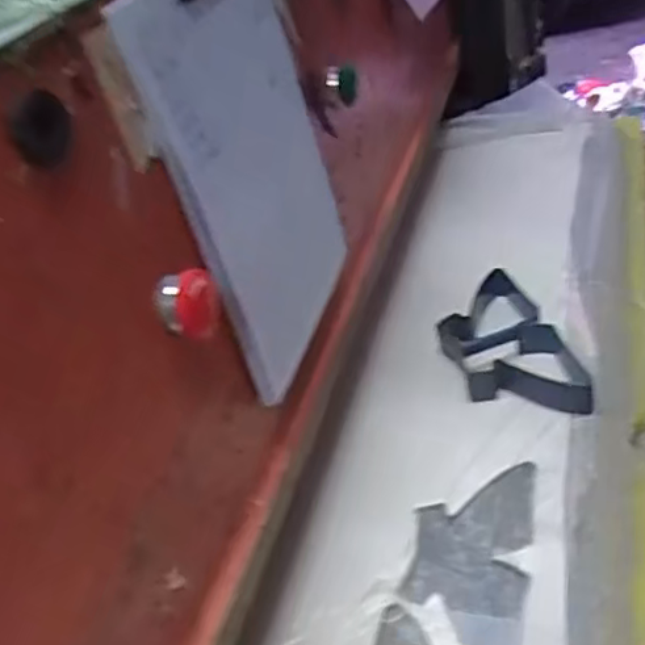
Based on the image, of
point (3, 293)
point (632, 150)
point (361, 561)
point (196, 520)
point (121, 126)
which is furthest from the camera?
point (632, 150)

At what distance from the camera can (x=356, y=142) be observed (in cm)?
73.8

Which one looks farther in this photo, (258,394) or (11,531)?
(258,394)

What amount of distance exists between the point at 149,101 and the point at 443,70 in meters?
0.815

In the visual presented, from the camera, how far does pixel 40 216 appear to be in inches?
13.58

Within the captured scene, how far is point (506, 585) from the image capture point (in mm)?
546

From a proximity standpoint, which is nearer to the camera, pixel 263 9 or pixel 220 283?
pixel 220 283

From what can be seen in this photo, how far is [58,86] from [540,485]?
1.457ft

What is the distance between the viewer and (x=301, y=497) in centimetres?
60.2

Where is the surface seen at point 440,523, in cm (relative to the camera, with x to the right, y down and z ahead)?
(9.1, 15.4, 59.6)

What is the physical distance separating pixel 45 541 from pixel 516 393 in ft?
1.467

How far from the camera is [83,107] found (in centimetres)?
36.9

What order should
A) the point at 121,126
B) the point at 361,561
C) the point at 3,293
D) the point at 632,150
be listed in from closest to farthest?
1. the point at 3,293
2. the point at 121,126
3. the point at 361,561
4. the point at 632,150

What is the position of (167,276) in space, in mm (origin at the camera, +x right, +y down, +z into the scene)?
(-86, -26, 431)

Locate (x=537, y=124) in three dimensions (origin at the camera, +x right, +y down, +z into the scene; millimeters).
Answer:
(302, -278, 1062)

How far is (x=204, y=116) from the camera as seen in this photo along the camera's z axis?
450 millimetres

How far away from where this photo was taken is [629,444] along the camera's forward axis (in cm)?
62.8

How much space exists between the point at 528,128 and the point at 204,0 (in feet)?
2.306

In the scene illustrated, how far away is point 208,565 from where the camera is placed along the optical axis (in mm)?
463

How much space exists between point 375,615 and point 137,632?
19.9cm

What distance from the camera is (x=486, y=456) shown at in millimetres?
651

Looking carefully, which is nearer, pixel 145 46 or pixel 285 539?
pixel 145 46

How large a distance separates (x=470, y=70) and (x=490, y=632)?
0.885 m
